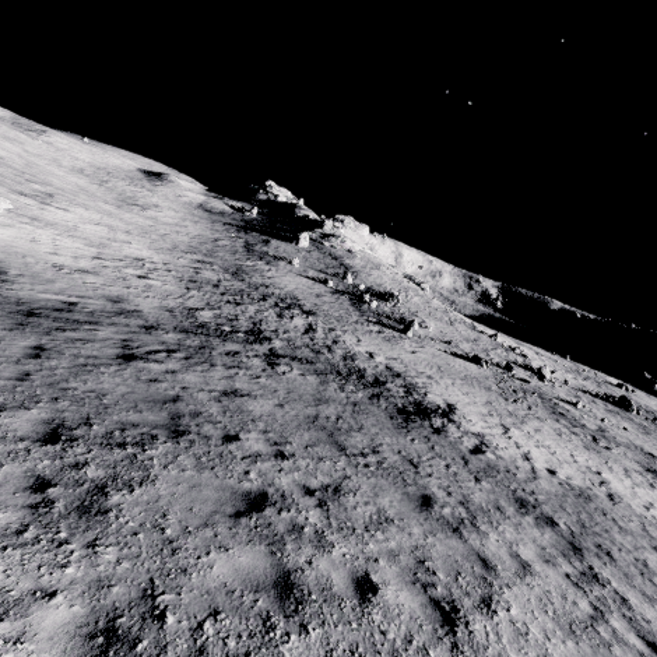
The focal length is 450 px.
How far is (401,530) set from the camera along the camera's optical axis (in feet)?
25.8

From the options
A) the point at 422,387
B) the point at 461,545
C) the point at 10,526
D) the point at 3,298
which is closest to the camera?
the point at 10,526

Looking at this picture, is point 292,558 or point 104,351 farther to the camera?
point 104,351

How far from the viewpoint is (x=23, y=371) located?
28.7ft

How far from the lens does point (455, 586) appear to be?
673cm

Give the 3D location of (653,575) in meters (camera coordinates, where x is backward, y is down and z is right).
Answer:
(-10.82, 5.58, 7.42)

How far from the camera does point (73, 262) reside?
24.1 m

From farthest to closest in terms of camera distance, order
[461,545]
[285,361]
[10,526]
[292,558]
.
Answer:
[285,361] → [461,545] → [292,558] → [10,526]

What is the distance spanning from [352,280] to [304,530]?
214 feet

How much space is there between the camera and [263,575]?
535cm

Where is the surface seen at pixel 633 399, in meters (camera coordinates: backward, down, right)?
(-70.82, 10.65, 47.25)

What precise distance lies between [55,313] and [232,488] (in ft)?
35.3

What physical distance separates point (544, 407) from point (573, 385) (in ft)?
95.6

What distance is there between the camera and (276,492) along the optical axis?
7.50 meters

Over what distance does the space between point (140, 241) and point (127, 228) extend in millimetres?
5605

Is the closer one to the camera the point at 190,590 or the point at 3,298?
the point at 190,590

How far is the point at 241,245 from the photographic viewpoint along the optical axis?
222 ft

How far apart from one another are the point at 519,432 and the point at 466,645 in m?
18.9

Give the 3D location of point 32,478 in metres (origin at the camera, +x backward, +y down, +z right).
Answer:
(-5.50, 1.77, -3.53)

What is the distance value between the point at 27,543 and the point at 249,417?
6.41m

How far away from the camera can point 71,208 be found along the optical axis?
40.8 meters

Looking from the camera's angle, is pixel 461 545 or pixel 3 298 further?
pixel 3 298

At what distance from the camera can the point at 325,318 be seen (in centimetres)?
3788
